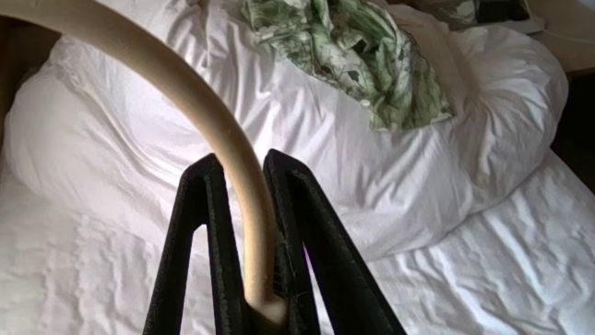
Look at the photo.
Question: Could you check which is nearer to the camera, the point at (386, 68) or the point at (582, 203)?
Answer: point at (386, 68)

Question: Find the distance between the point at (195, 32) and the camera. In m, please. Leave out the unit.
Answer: 0.986

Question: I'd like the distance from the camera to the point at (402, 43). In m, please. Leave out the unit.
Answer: 1.041

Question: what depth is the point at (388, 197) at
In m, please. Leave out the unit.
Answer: 1.058

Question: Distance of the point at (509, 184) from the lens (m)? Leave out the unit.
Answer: 1.186

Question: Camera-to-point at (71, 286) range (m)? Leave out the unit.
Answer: 1.049

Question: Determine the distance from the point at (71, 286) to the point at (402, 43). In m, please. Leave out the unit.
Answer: 0.719

